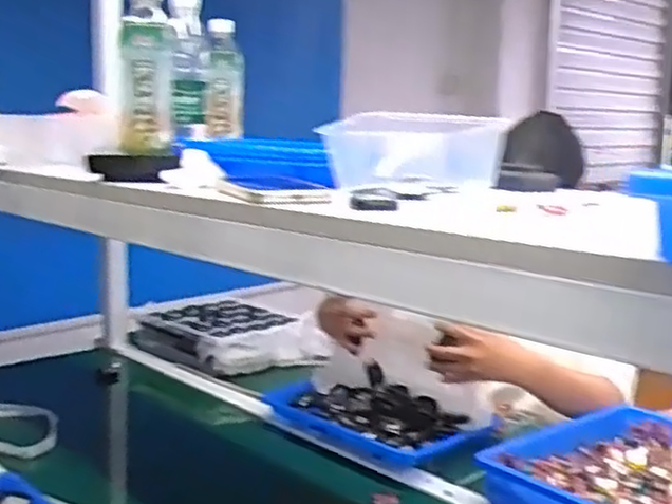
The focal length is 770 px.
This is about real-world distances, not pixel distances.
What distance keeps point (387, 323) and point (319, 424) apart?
19.1 centimetres

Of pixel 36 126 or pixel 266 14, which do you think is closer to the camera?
pixel 36 126

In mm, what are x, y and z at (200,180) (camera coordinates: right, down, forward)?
(-129, -68, 725)

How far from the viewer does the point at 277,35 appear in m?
2.192

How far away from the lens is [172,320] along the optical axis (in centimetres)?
150.3

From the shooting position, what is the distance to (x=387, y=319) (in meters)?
1.234

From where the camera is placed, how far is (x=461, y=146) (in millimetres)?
732

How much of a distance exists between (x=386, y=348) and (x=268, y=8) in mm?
1243

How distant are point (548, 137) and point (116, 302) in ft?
3.001

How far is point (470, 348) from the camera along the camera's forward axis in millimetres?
1092

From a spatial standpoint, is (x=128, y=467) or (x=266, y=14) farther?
(x=266, y=14)

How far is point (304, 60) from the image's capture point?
233.9 centimetres

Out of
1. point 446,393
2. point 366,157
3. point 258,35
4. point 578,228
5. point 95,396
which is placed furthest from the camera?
point 258,35

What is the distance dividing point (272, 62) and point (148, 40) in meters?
1.413

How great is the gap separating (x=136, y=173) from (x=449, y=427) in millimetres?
595

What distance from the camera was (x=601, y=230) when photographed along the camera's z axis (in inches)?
21.32

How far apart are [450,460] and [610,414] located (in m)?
0.284

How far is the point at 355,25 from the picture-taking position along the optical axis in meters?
2.537

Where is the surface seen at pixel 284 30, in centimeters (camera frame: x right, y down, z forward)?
(-14.9, -64.7, 221.6)

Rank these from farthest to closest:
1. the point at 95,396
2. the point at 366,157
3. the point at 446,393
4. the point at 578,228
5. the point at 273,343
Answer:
1. the point at 95,396
2. the point at 273,343
3. the point at 446,393
4. the point at 366,157
5. the point at 578,228

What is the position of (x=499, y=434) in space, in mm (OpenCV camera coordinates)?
(233, 261, 1112)

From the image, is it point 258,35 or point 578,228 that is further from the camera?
point 258,35

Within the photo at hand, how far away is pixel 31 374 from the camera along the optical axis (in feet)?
5.216
